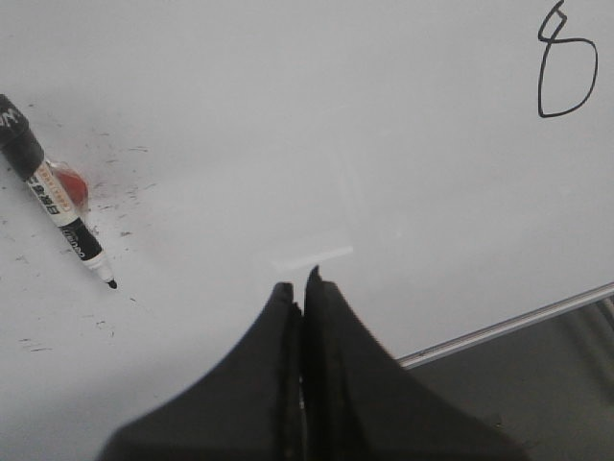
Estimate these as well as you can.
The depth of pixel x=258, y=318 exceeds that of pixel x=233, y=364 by 0.023 meters.
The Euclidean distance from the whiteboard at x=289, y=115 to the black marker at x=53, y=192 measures 0.158 meters.
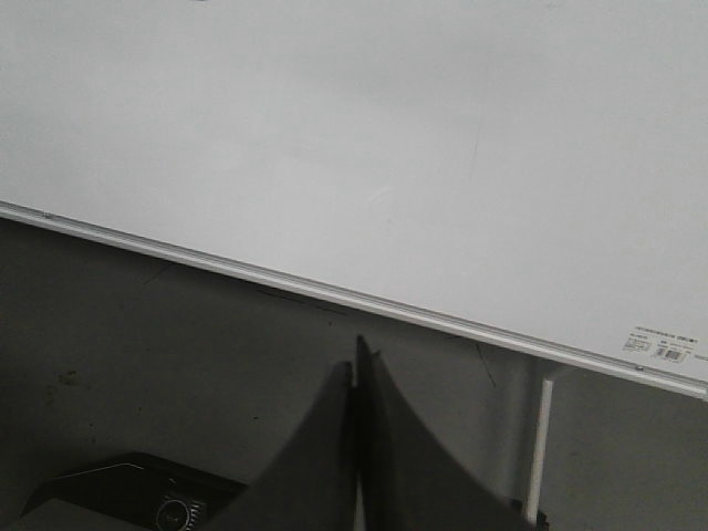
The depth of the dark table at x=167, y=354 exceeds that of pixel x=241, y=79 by 0.735 meters.
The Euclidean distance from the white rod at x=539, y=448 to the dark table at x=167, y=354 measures 0.731 meters.
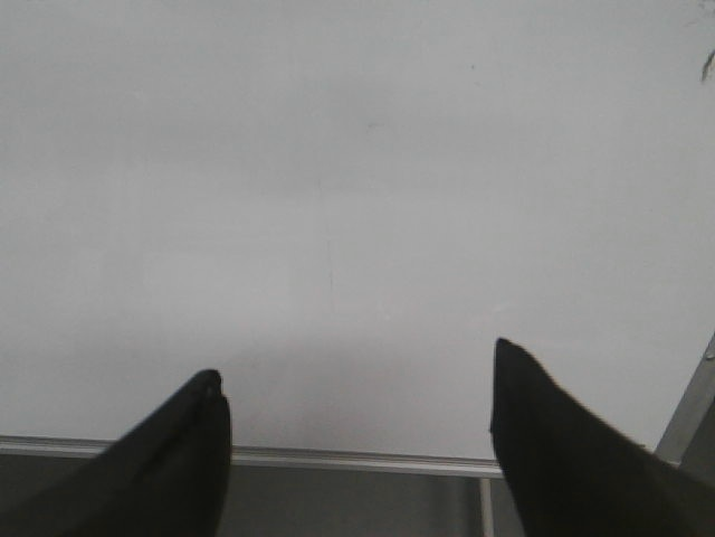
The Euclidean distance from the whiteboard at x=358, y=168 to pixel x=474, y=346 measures 0.142 meters.
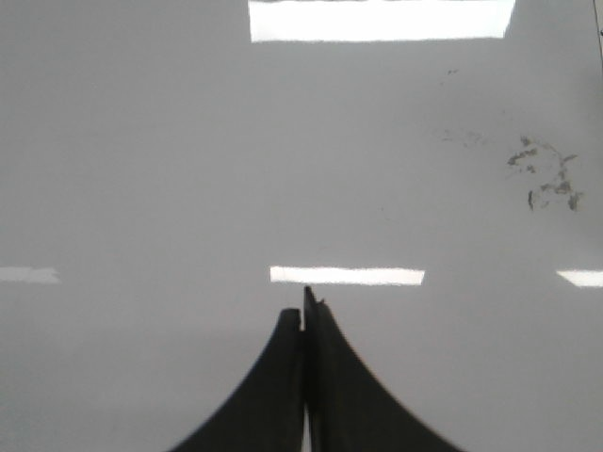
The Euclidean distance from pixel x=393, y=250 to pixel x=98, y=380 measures 0.230 meters.
